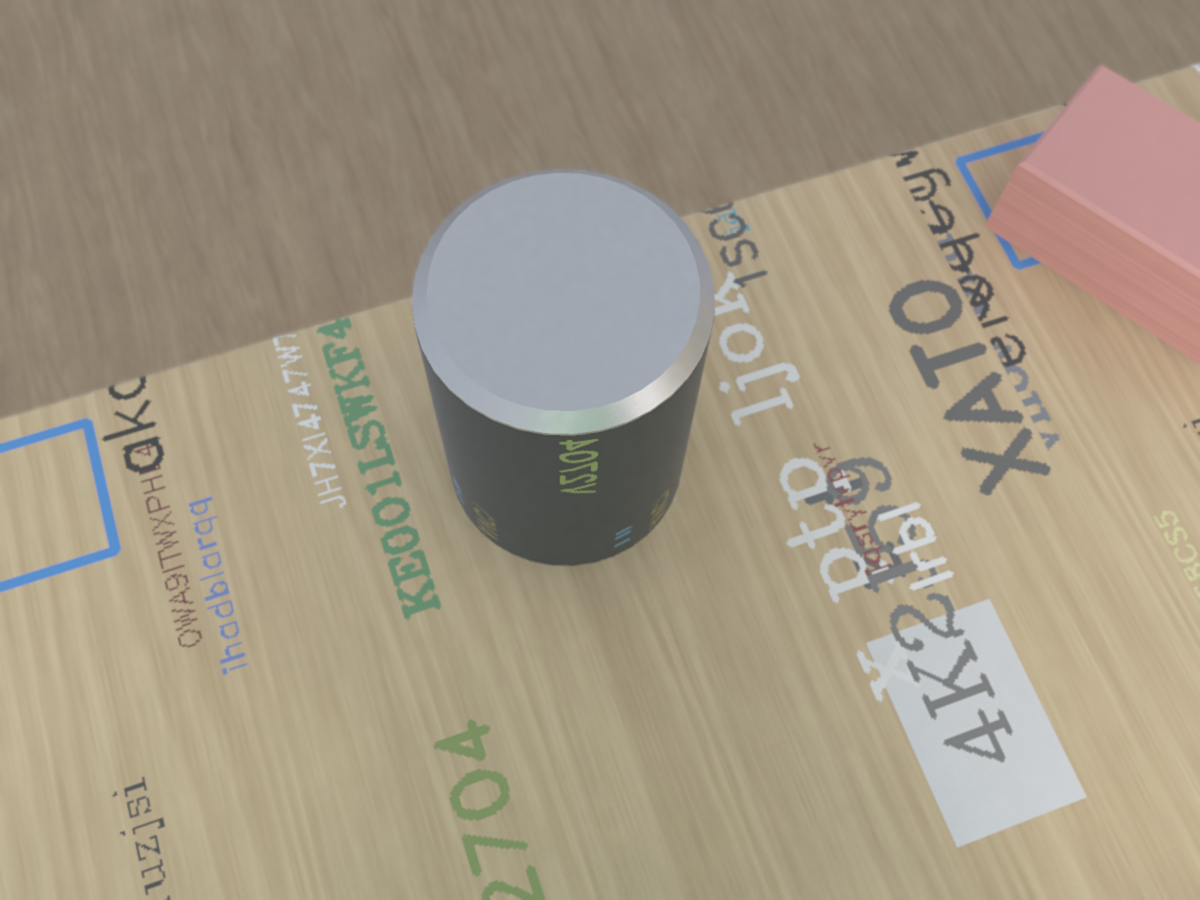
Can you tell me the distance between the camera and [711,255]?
0.437 metres

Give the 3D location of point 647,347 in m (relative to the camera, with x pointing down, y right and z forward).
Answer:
(-0.024, 0.011, 0.299)

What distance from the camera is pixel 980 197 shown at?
0.449 meters

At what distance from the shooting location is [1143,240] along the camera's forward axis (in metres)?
0.398

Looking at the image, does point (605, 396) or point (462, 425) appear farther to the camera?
point (462, 425)

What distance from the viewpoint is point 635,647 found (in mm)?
383

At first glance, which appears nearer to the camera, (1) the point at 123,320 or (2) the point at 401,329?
(2) the point at 401,329

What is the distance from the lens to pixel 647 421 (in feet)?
0.992

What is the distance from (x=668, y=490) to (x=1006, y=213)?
0.160 metres

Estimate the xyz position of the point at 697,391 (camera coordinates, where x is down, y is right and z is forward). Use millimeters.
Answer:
(-15, 25, 330)

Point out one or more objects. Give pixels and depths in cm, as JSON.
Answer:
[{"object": "can", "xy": [564, 359], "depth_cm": 29.7}]

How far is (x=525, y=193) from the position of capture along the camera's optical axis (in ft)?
1.034

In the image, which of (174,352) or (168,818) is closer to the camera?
(168,818)

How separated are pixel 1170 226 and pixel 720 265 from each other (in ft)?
0.471

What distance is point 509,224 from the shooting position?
1.022 ft

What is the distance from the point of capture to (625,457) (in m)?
0.316

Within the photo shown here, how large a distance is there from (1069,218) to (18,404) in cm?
117.0

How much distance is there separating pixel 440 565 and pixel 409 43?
123.3 cm
